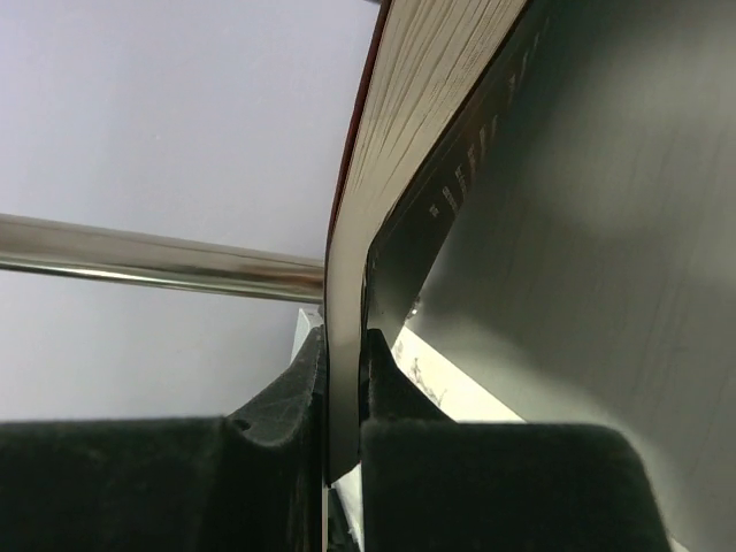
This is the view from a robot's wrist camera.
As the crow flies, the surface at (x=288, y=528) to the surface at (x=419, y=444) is 1.7 inches.
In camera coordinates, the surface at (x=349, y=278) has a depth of 4.3 inches.
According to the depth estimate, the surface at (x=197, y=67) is 20.2 inches from the camera.
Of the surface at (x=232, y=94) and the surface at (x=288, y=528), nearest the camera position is the surface at (x=288, y=528).
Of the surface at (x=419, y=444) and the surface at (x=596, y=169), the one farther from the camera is the surface at (x=596, y=169).
